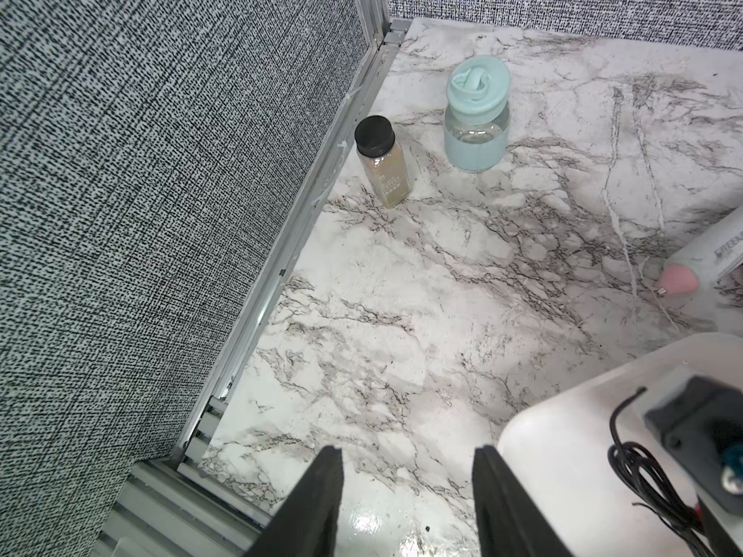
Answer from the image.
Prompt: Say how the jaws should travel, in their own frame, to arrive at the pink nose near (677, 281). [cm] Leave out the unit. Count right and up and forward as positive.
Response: 27.8, -5.1, 21.8

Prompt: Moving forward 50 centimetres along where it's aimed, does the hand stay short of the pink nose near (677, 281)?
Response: no

